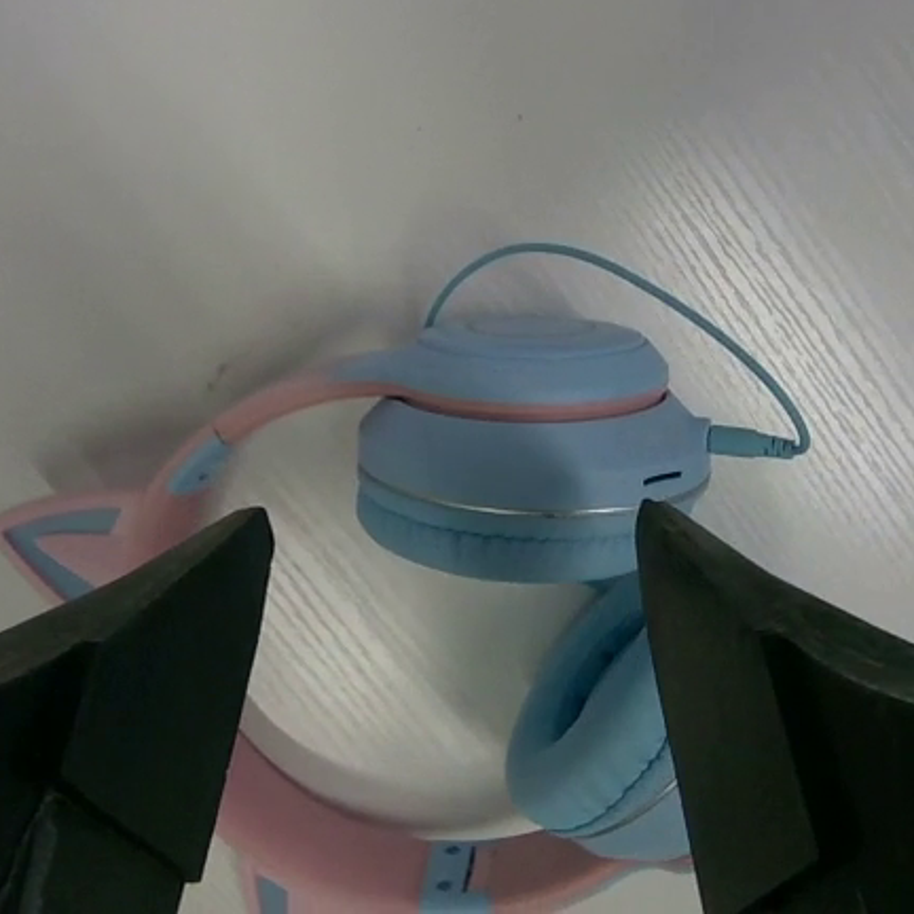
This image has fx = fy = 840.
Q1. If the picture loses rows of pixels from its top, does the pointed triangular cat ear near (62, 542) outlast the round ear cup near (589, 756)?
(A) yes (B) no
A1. B

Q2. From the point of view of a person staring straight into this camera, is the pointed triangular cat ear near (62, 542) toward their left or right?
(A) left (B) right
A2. B

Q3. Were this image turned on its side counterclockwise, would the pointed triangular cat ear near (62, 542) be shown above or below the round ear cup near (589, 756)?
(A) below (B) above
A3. A

